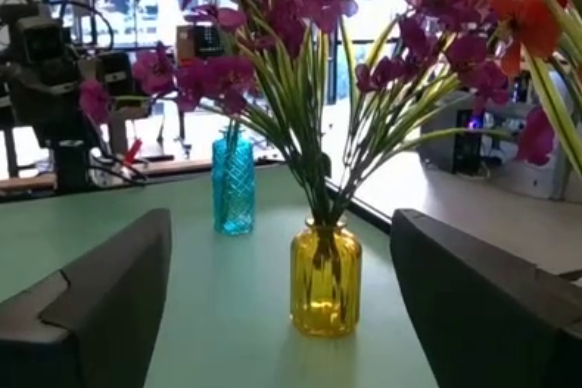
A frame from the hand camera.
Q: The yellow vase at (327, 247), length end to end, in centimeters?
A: Probably 9.1 cm.
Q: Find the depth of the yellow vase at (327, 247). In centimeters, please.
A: Its depth is about 38.7 cm.
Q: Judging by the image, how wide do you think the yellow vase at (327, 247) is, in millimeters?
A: I'd say 56 mm.
